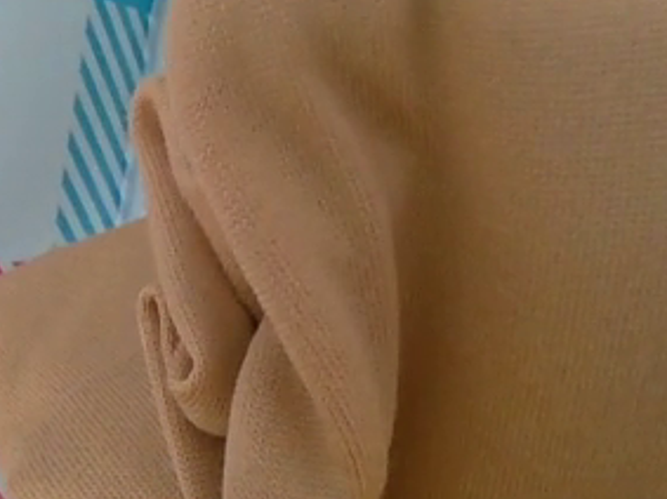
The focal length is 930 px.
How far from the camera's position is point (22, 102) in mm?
268

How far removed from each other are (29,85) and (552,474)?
0.209m

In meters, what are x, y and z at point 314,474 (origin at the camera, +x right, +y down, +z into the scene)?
(-0.002, 0.018, 0.075)

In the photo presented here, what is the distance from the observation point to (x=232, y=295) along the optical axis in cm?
7.9

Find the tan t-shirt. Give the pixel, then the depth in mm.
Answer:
[649,255], 107 mm

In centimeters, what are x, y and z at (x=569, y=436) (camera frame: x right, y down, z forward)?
(2.7, 2.2, 11.1)

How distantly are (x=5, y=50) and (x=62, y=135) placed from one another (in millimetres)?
37

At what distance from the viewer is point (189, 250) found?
0.079m

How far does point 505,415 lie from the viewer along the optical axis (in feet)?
0.358

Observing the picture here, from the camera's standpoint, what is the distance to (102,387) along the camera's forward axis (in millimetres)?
85

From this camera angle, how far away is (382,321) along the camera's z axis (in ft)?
0.268

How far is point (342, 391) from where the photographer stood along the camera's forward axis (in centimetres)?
7.5

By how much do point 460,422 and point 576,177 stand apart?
31mm

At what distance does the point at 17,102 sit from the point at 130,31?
56mm

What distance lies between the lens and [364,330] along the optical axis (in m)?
0.079
